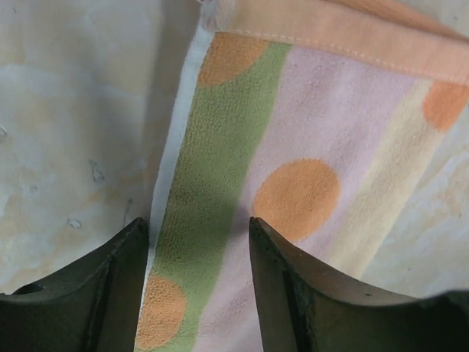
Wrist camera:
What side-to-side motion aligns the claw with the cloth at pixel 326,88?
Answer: Right 57 mm
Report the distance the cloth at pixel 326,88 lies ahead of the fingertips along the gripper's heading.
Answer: 44 mm
